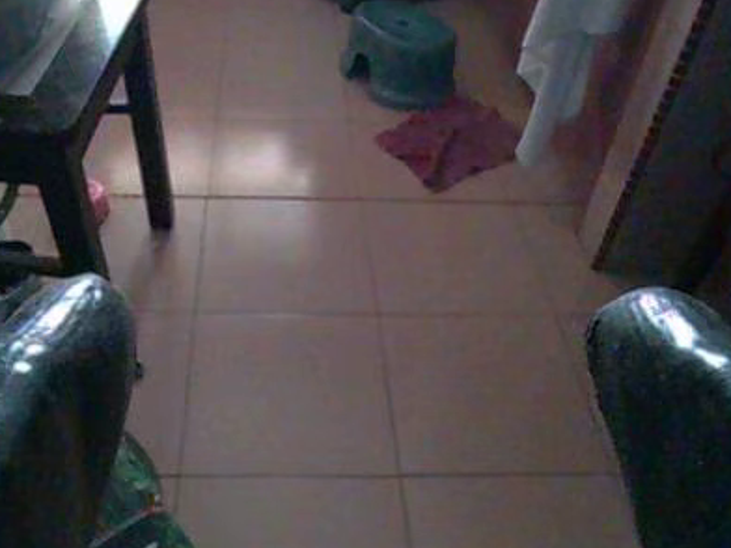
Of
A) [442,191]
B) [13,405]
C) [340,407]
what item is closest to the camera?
[13,405]

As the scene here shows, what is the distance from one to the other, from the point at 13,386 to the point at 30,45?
768mm

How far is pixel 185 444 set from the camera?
2.932 ft

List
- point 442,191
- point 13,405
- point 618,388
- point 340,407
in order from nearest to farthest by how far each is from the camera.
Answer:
point 13,405 < point 618,388 < point 340,407 < point 442,191

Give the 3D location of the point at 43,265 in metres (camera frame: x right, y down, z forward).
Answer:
(-0.358, -0.010, 0.813)

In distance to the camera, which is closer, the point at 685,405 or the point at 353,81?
the point at 685,405

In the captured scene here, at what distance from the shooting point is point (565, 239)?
119.2 cm

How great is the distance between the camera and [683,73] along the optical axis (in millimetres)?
972

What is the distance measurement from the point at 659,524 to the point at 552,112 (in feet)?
3.86

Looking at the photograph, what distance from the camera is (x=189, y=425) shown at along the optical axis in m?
0.91

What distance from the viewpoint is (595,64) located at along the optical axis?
119.8 cm

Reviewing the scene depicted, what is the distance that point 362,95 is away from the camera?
1.43 m

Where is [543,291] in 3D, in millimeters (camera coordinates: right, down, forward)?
(254, 25, 1108)

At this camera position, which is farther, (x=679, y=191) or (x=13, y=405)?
(x=679, y=191)

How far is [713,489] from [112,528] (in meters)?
0.70

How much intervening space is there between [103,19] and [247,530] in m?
0.59

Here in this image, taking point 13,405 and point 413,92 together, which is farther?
point 413,92

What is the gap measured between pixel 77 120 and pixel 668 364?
0.67 m

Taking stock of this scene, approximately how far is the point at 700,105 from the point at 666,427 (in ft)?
3.33

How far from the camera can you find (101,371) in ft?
0.28

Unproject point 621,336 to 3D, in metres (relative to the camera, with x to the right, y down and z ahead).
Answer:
(0.030, 0.007, 0.092)

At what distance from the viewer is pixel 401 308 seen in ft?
3.50

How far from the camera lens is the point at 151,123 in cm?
102.3
